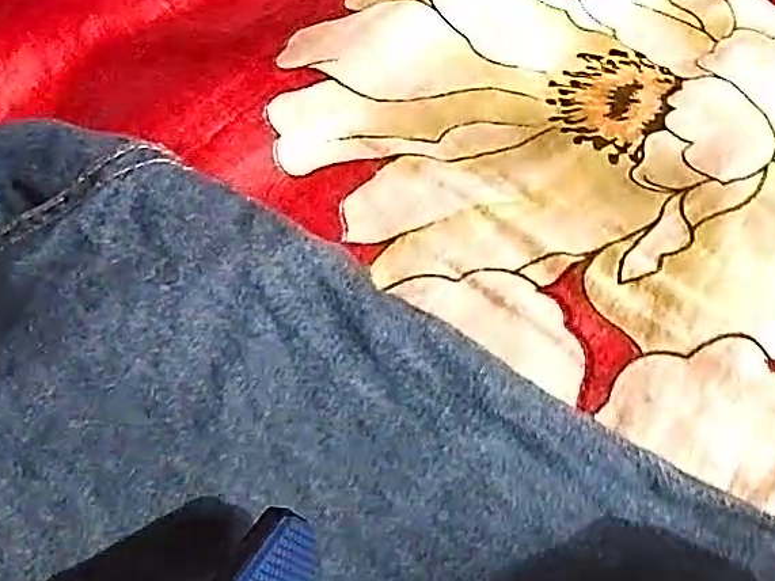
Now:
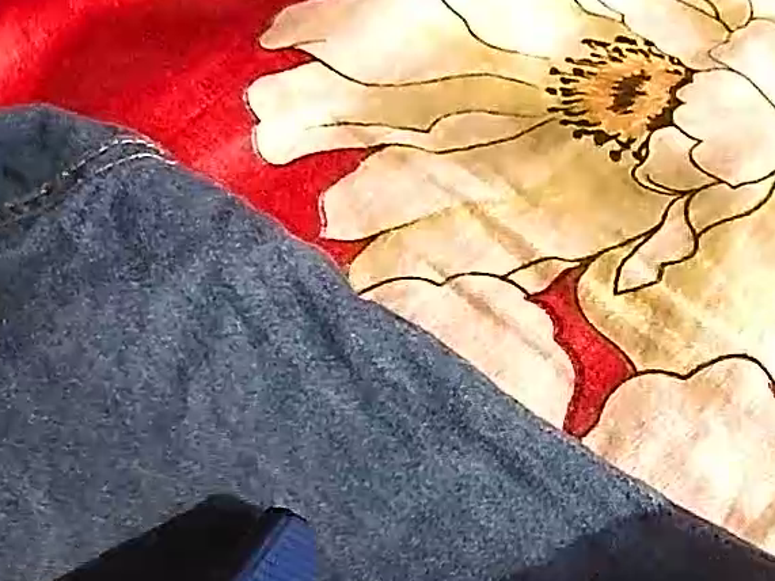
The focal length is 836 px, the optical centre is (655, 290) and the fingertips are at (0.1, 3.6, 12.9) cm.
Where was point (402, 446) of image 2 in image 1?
[428, 429]
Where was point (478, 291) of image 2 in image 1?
[492, 285]
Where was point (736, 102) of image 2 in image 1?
[723, 106]
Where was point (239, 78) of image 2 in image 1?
[258, 96]
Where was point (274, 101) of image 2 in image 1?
[292, 116]
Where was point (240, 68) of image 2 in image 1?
[259, 87]
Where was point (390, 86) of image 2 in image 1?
[400, 101]
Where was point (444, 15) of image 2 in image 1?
[447, 34]
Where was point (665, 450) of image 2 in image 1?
[672, 422]
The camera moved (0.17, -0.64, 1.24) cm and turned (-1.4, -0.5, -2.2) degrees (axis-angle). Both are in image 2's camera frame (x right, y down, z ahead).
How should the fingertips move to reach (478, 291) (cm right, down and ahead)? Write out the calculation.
Same point in image 1: (492, 285)
Lens distortion: small
Corrected for the turn = (492, 285) rotated by (1.4, 0.5, 2.2) degrees = (500, 258)
Shift in y = 258 - 291 = -33 px
Pixels from centre = 258 - 290 = -32 px
Depth = (focal length * move down - pixels from centre * move ahead) / shift = (836 * (-0.64) - (-32) * 1.24) / (-33) = (-535.04 - (-39.68)) / (-33) = -495.36 / (-33) = 15.0 cm
Right of the camera = (x - centre x) * depth / focal length = (478 - 655) * 15.0 / 836 = -3.2 cm
Down from the camera = (y - centre y) * depth / focal length = (291 - 290) * 15.0 / 836 = 0.0 cm
Offset = (right, down, depth) - fingertips = (-3.2, 0.0, 15.0) - (0.1, 3.6, 12.9) = (-3.3, -3.6, 2.1) cm
Between the fingers? no
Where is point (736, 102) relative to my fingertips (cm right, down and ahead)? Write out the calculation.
Same point in image 1: (723, 106)
Lens distortion: small
Corrected for the turn = (723, 106) rotated by (1.4, 0.5, 2.2) degrees = (738, 87)
Shift in y = 87 - 102 = -15 px
Pixels from centre = 87 - 290 = -203 px
Depth = (focal length * move down - pixels from centre * move ahead) / shift = (836 * (-0.64) - (-203) * 1.24) / (-15) = (-535.04 - (-251.72)) / (-15) = -283.32 / (-15) = 18.9 cm
Right of the camera = (x - centre x) * depth / focal length = (736 - 655) * 18.9 / 836 = 1.8 cm
Down from the camera = (y - centre y) * depth / focal length = (102 - 290) * 18.9 / 836 = -4.3 cm
Offset = (right, down, depth) - fingertips = (1.8, -4.3, 18.9) - (0.1, 3.6, 12.9) = (1.7, -7.9, 6.0) cm
Between the fingers? no
